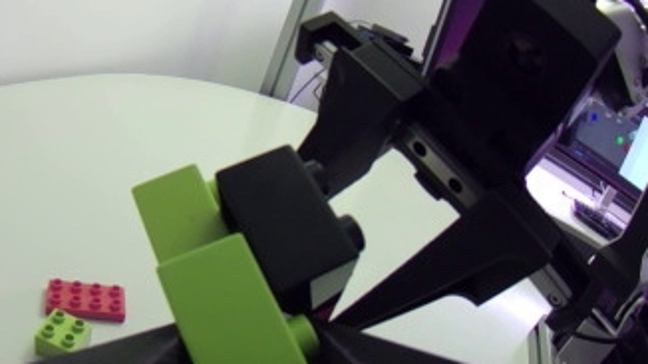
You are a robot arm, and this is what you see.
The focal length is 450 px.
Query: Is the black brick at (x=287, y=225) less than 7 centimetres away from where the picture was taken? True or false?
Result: False
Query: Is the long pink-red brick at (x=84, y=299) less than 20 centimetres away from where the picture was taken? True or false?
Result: False
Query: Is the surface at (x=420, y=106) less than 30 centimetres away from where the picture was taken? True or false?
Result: True
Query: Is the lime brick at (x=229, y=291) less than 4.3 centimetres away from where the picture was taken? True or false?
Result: False
